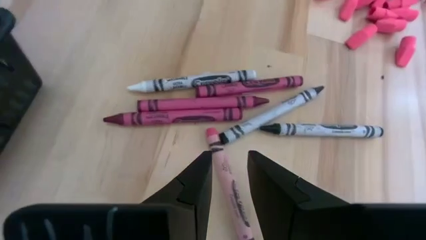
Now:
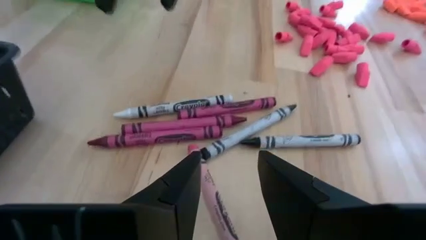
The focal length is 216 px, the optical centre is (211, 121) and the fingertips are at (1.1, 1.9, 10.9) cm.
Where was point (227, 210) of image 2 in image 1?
[241, 198]
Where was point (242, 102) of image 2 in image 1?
[266, 80]
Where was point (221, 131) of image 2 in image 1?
[241, 114]
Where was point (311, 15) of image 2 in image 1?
out of view
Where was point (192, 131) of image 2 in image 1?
[210, 113]
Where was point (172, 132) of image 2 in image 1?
[190, 113]
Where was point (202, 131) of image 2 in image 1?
[221, 113]
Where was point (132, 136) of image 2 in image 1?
[148, 116]
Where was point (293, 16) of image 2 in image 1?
out of view
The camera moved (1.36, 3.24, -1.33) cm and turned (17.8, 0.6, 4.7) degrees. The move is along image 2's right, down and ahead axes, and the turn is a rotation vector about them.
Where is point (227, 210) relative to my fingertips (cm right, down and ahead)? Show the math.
Match in image 1: (241, 198)
Lens distortion: small
Corrected for the turn = (241, 198) rotated by (-17.8, -0.6, -4.7) degrees = (254, 283)
Disparity in y = 283 - 210 = 73 px
Pixels from centre = 283 - 121 = 162 px
Depth = (focal length * move down - pixels from centre * move ahead) / disparity = (216 * 3.24 - 162 * (-1.33)) / 73 = (699.84 - (-215.46)) / 73 = 915.3 / 73 = 12.5 cm
Right of the camera = (x - centre x) * depth / focal length = (227 - 211) * 12.5 / 216 = 0.9 cm
Down from the camera = (y - centre y) * depth / focal length = (210 - 121) * 12.5 / 216 = 5.2 cm
Offset = (right, down, depth) - fingertips = (0.9, 5.2, 12.5) - (1.1, 1.9, 10.9) = (-0.2, 3.3, 1.6) cm
Between the fingers? no
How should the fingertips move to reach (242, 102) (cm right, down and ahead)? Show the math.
Match in image 1: (266, 80)
Lens distortion: small
Corrected for the turn = (266, 80) rotated by (-17.8, -0.6, -4.7) degrees = (262, 143)
Disparity in y = 143 - 102 = 41 px
Pixels from centre = 143 - 121 = 22 px
Depth = (focal length * move down - pixels from centre * move ahead) / disparity = (216 * 3.24 - 22 * (-1.33)) / 41 = (699.84 - (-29.26)) / 41 = 729.1 / 41 = 17.8 cm
Right of the camera = (x - centre x) * depth / focal length = (242 - 211) * 17.8 / 216 = 2.6 cm
Down from the camera = (y - centre y) * depth / focal length = (102 - 121) * 17.8 / 216 = -1.6 cm
Offset = (right, down, depth) - fingertips = (2.6, -1.6, 17.8) - (1.1, 1.9, 10.9) = (1.5, -3.5, 6.9) cm
Between the fingers? no
